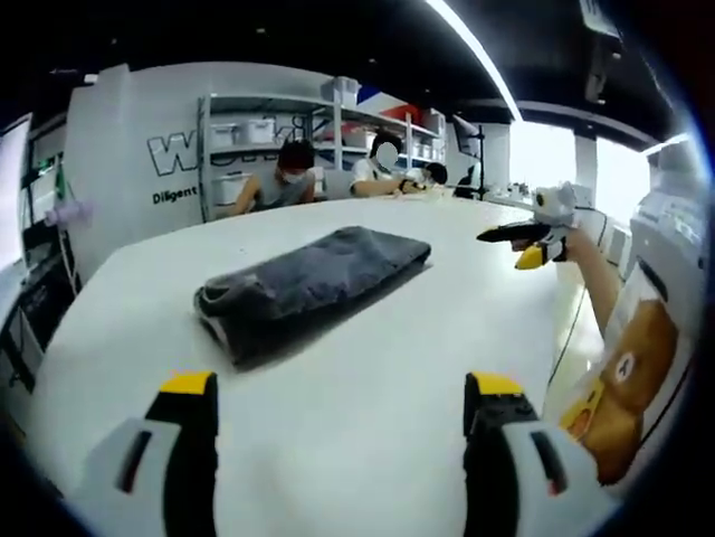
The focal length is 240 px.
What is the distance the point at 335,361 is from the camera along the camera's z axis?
212mm

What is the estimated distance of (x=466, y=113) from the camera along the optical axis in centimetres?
468.2

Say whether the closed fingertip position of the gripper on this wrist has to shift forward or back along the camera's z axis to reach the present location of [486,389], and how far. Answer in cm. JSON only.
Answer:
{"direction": "back", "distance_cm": 4.2}

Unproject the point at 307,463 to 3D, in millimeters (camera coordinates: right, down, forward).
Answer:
(-30, 129, 115)

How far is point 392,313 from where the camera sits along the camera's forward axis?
0.940 ft

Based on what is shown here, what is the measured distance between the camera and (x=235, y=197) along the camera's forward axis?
2.087 m

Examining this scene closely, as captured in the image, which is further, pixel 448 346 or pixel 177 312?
pixel 177 312

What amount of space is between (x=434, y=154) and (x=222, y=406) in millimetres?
5609

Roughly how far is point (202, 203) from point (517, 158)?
6482mm

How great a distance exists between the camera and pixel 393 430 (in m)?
0.141

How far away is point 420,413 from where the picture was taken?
153 mm

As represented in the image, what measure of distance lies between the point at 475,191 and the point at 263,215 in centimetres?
206.1

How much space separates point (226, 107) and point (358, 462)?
2867mm

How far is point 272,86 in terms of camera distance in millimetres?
2213

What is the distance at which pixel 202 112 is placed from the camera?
1.714m

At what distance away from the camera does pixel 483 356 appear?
0.669 feet

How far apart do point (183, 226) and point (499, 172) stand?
6539mm

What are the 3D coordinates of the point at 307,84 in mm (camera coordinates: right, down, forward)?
(-647, -2625, 2552)

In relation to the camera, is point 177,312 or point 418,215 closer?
point 177,312

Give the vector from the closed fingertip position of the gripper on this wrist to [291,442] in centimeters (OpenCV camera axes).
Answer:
(-4.1, 7.2, 0.6)

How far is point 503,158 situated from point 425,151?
2.347 meters

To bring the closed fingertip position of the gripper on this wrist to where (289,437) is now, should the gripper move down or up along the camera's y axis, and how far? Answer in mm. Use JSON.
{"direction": "down", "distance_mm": 71}

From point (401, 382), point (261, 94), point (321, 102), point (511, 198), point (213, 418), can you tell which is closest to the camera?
point (213, 418)

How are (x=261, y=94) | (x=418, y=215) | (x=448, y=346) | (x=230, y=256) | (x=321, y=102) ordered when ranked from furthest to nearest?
1. (x=321, y=102)
2. (x=261, y=94)
3. (x=418, y=215)
4. (x=230, y=256)
5. (x=448, y=346)

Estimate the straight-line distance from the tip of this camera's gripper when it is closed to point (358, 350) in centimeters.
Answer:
10.7

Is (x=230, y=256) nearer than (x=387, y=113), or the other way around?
(x=230, y=256)

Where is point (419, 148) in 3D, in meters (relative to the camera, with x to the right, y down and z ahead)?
(1.353, -2.471, 4.240)
